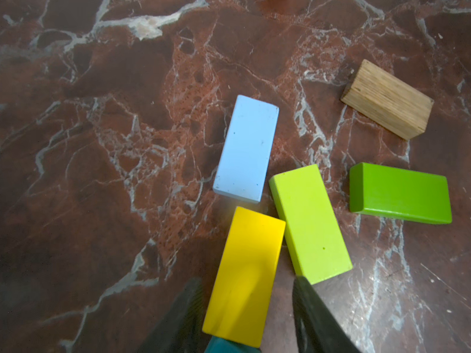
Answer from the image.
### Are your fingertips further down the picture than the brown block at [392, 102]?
yep

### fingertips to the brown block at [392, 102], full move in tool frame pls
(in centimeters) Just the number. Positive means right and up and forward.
[10.4, 6.6, 8.8]

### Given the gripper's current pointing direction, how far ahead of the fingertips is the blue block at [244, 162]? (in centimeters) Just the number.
4.9

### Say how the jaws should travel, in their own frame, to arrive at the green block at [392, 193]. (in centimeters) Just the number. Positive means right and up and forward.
[9.3, 2.0, 4.7]

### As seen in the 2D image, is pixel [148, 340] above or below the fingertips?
below

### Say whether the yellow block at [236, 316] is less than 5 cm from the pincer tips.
yep

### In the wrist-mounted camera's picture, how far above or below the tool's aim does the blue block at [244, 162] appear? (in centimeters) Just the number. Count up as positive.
3.9

